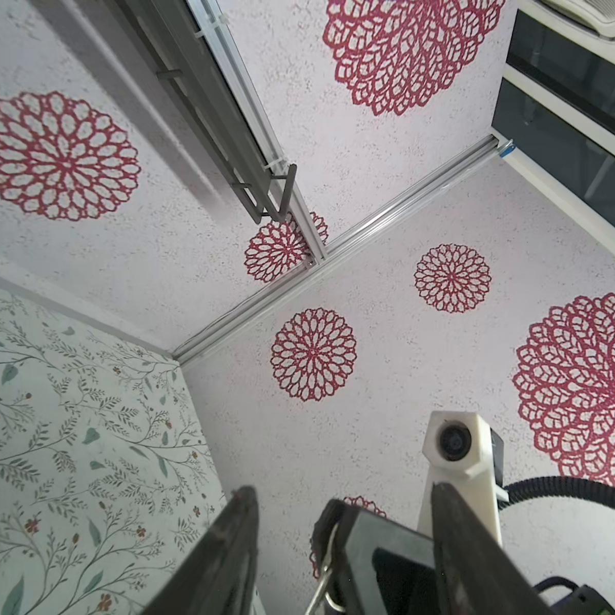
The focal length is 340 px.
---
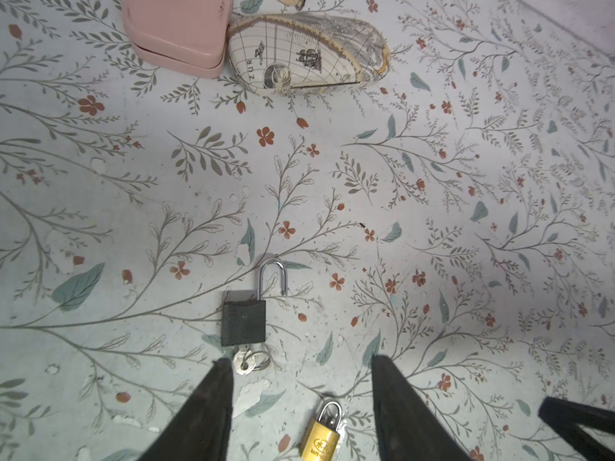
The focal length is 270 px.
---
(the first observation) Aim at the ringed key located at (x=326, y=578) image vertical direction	down
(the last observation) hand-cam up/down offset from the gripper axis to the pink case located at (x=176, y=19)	12 cm up
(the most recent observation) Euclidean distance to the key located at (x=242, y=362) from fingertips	12 cm
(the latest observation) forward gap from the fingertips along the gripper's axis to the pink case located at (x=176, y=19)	18 cm
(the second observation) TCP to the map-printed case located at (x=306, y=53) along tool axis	20 cm
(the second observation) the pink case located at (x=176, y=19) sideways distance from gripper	9 cm to the left
